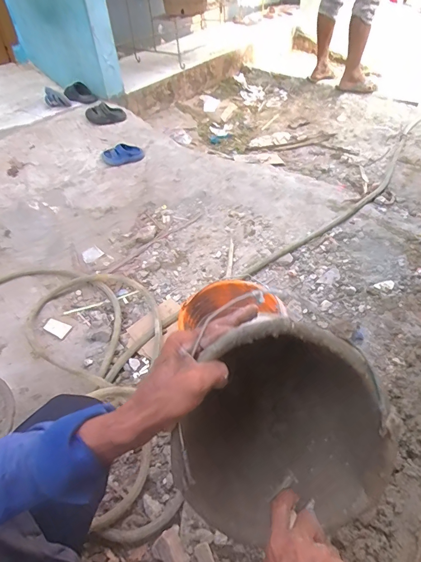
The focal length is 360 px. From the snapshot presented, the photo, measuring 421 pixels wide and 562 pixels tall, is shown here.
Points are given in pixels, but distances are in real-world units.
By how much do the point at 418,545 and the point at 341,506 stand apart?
235 mm

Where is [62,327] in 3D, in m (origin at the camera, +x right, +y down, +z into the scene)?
(-0.442, 0.138, 1.060)

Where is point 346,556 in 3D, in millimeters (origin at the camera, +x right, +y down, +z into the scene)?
(240, 487, 629)

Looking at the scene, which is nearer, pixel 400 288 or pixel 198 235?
pixel 400 288

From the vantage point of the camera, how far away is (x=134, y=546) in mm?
691

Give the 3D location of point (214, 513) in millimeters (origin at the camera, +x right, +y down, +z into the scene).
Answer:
(5, 290, 443)

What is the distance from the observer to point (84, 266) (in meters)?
1.26

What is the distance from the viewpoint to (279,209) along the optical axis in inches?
53.06

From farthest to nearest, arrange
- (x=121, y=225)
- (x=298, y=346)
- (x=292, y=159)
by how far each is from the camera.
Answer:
1. (x=292, y=159)
2. (x=121, y=225)
3. (x=298, y=346)

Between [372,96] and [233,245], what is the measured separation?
1502 mm

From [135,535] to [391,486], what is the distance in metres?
0.51

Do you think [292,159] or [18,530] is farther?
[292,159]

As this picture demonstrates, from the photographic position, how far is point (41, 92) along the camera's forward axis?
1868 millimetres

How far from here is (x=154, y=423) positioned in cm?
35.5

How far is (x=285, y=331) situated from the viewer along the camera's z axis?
0.38m

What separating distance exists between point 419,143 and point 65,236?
5.467 ft

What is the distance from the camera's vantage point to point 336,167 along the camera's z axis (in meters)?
1.65

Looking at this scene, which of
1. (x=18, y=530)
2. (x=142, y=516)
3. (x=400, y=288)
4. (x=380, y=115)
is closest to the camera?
(x=18, y=530)

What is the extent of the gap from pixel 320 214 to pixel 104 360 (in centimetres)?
89.2

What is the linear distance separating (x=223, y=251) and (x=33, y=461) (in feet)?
3.15

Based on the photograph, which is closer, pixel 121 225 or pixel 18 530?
pixel 18 530

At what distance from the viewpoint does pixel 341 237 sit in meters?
1.22

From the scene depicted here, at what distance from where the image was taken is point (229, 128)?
2.04 m
